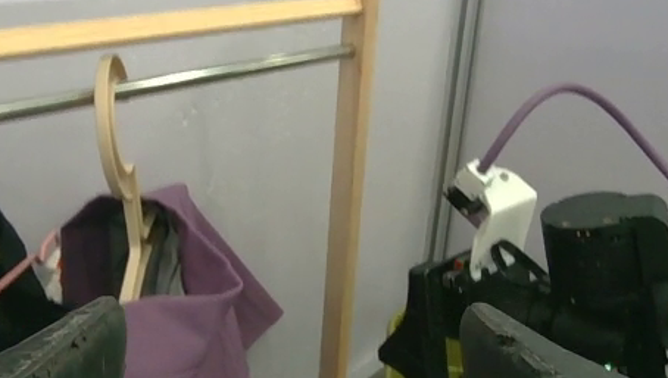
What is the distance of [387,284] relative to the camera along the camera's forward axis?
0.986 meters

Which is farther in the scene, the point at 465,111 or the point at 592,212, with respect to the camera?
the point at 465,111

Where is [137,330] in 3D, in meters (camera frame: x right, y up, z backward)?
(-0.093, -0.067, -0.293)

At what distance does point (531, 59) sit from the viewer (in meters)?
0.863

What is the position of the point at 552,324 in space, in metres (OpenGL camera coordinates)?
(0.136, -0.085, -0.400)

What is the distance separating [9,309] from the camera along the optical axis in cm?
33.3

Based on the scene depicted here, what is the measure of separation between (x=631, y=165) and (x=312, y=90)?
1.362 feet

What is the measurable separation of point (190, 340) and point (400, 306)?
2.520 ft

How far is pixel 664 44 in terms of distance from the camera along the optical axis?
75.2 cm

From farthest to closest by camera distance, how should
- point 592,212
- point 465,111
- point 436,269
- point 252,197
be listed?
point 465,111 → point 252,197 → point 436,269 → point 592,212

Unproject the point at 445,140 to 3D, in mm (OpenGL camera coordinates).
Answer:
(164, 71, -959)

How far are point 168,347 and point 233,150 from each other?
0.394m

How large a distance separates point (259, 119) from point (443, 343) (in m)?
0.333

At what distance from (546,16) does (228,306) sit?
26.29 inches

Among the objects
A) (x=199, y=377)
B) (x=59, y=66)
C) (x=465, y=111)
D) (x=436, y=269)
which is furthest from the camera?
(x=465, y=111)

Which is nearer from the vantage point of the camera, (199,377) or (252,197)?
(199,377)

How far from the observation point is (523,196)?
0.445 m

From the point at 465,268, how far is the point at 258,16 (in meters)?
0.219

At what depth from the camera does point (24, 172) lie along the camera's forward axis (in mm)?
510

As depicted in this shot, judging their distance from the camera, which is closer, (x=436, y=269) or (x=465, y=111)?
(x=436, y=269)

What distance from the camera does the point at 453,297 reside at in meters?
0.443

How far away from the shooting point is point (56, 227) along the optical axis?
0.542 metres

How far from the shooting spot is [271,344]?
2.681ft
